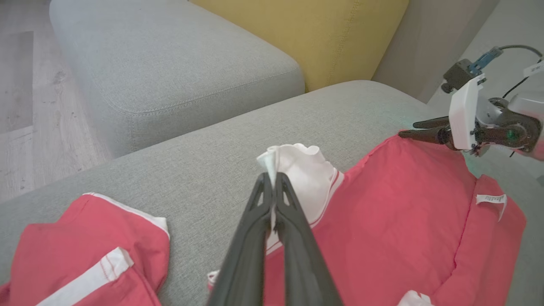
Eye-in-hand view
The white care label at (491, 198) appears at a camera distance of 0.27 m.
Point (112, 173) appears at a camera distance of 0.27 m.
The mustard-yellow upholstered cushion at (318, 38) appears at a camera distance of 0.62 m.
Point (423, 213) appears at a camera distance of 0.25 m.
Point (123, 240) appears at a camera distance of 0.18 m.
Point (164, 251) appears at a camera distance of 0.19 m.
